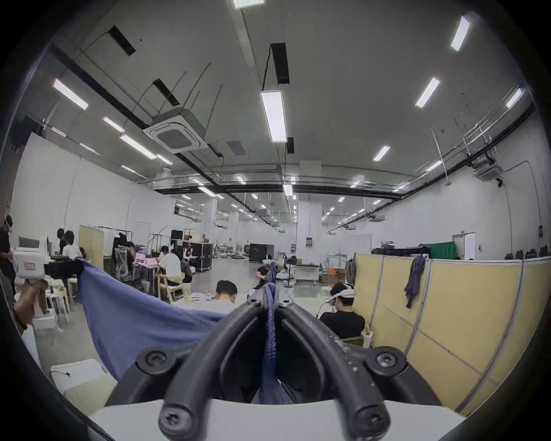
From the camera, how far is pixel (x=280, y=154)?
21.1 ft

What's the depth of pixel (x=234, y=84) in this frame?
10.3 ft

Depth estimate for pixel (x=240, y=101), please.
12.3 ft

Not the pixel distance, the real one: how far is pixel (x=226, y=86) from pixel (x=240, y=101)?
2.1 ft

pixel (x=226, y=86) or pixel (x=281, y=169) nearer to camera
Pixel (x=226, y=86)

